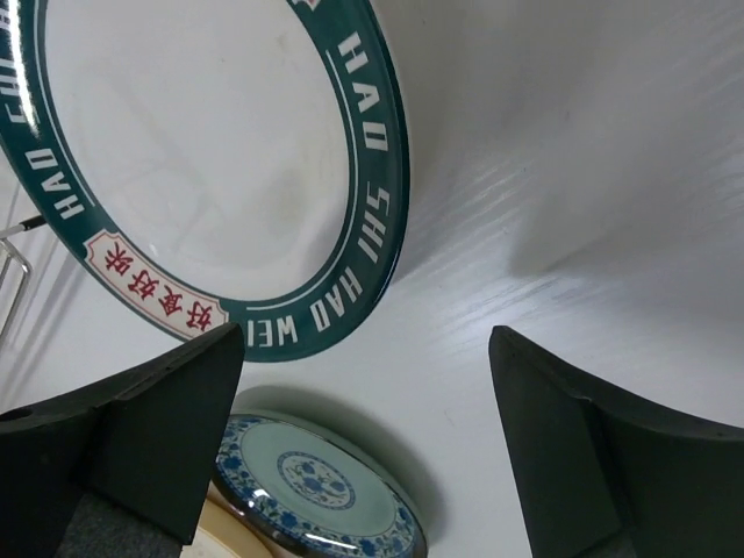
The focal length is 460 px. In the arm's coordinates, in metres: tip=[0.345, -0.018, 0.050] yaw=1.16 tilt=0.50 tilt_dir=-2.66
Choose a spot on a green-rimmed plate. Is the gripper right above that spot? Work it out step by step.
Green-rimmed plate: pixel (213, 151)
Going straight down, the gripper lands at: (403, 280)
Error right in the picture ≈ -0.074 m
Error up in the picture ≈ 0.043 m
Picture right, in the arm's axes = (cos(yaw), sin(yaw)) = (cos(1.16), sin(1.16)) = (0.399, 0.917)
Picture up, in the arm's axes = (-sin(yaw), cos(yaw)) = (-0.917, 0.399)
Move = error right · picture right + error up · picture up = -0.074 · (0.399, 0.917) + 0.043 · (-0.917, 0.399) = (-0.069, -0.051) m
Goal = tip + move = (0.345, -0.018) + (-0.069, -0.051) = (0.276, -0.069) m
Distance to move = √((-0.069)² + (-0.051)²) = 0.086 m
Lined up (within 0.02 m)? 0.086 ≥ 0.02, so no
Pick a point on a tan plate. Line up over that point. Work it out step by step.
Tan plate: pixel (221, 537)
Going straight down, the gripper lands at: (403, 280)
Error right in the picture ≈ -0.126 m
Error up in the picture ≈ -0.245 m
Picture right, in the arm's axes = (cos(yaw), sin(yaw)) = (cos(1.16), sin(1.16)) = (0.399, 0.917)
Picture up, in the arm's axes = (-sin(yaw), cos(yaw)) = (-0.917, 0.399)
Move = error right · picture right + error up · picture up = -0.126 · (0.399, 0.917) + (-0.245) · (-0.917, 0.399) = (0.174, -0.213) m
Goal = tip + move = (0.345, -0.018) + (0.174, -0.213) = (0.519, -0.231) m
Distance to move = √(0.174² + (-0.213)²) = 0.275 m
Lined up to begin with (within 0.02 m)? 0.275 ≥ 0.02, so no
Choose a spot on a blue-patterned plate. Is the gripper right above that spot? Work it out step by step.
Blue-patterned plate: pixel (310, 491)
Going straight down, the gripper lands at: (403, 280)
Error right in the picture ≈ -0.057 m
Error up in the picture ≈ -0.175 m
Picture right, in the arm's axes = (cos(yaw), sin(yaw)) = (cos(1.16), sin(1.16)) = (0.399, 0.917)
Picture up, in the arm's axes = (-sin(yaw), cos(yaw)) = (-0.917, 0.399)
Move = error right · picture right + error up · picture up = -0.057 · (0.399, 0.917) + (-0.175) · (-0.917, 0.399) = (0.138, -0.122) m
Goal = tip + move = (0.345, -0.018) + (0.138, -0.122) = (0.483, -0.140) m
Distance to move = √(0.138² + (-0.122)²) = 0.184 m
Lined up (within 0.02 m)? 0.184 ≥ 0.02, so no
